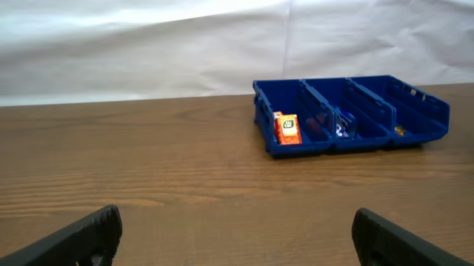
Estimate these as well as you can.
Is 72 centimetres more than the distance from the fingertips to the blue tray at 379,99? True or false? True.
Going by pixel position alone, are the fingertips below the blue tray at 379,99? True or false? True.
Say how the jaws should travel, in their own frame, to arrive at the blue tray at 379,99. Right by 22.7 centimetres; down by 5.3 centimetres; forward by 32.8 centimetres.
